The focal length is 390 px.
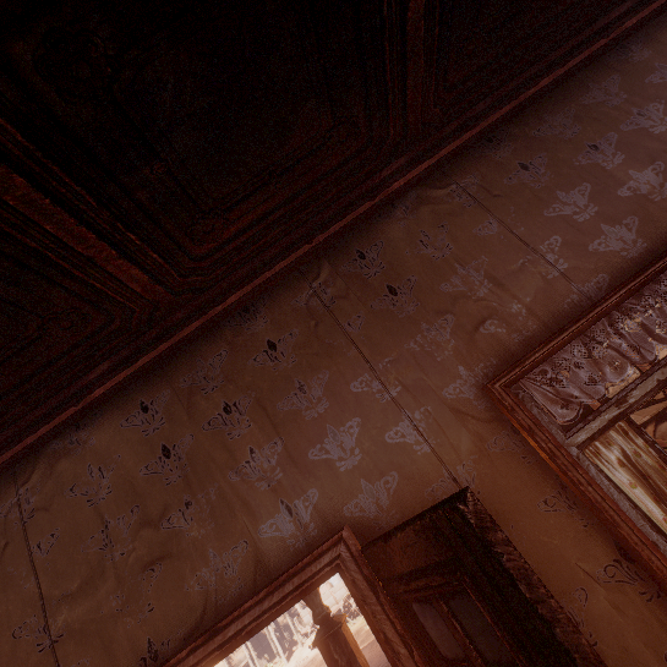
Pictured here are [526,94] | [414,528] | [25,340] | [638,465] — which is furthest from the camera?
[526,94]

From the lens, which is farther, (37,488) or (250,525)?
(37,488)

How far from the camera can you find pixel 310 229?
2580 millimetres

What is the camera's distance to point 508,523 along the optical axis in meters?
1.91

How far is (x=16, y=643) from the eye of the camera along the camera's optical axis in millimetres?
2113

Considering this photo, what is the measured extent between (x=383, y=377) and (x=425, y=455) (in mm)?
466

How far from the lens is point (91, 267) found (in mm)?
1912

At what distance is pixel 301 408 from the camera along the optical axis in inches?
89.4

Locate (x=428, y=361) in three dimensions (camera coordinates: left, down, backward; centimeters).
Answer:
(-54, 15, -223)

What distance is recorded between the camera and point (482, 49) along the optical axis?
2.31m

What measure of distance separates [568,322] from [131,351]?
258 cm

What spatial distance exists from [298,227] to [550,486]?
2037mm

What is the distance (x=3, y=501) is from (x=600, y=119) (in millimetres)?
4515

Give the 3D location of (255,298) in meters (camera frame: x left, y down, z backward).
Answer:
(0.52, -0.24, -2.57)

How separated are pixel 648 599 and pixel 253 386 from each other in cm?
209

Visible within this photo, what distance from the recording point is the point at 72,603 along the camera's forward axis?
2.13m

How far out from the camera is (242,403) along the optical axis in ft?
7.69

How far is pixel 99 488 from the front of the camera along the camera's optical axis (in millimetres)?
2320

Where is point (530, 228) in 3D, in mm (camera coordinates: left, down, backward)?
(-1202, -649, -2399)

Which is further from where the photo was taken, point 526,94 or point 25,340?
point 526,94

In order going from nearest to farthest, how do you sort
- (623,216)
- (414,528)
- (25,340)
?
(414,528), (25,340), (623,216)

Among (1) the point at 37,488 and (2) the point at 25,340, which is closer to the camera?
(2) the point at 25,340

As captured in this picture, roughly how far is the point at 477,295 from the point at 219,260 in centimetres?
157
